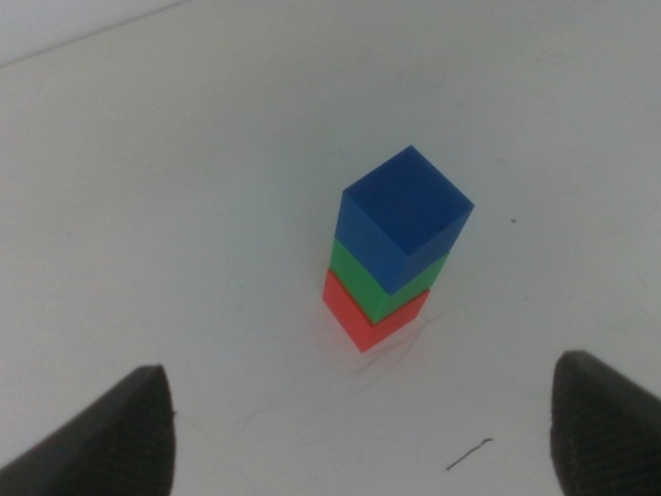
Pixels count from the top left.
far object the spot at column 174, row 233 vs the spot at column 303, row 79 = spot at column 303, row 79
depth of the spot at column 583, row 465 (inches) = 4.1
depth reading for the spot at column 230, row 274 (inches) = 17.8
